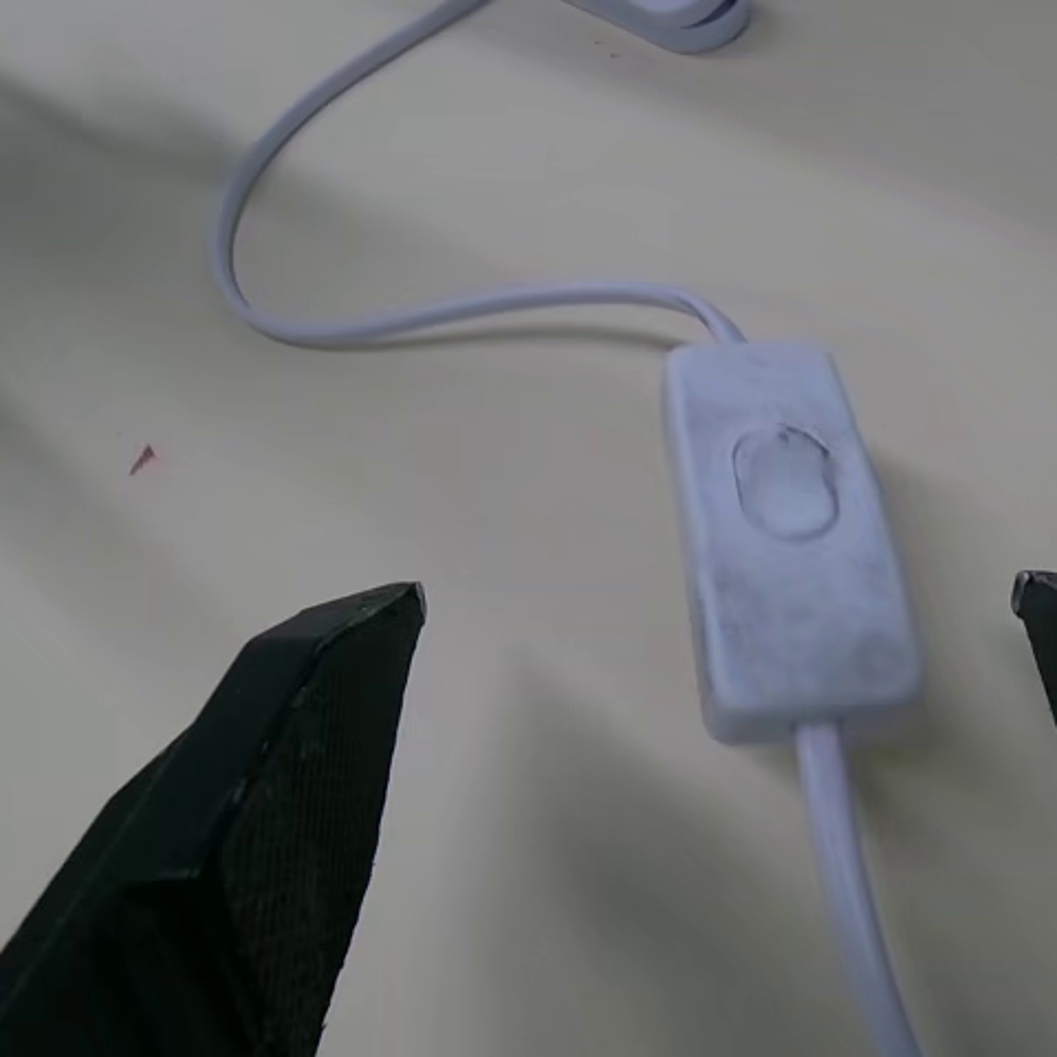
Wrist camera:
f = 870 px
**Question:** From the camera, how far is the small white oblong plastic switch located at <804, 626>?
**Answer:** Approx. 10.1 centimetres

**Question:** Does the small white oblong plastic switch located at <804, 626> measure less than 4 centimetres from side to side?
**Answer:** Yes

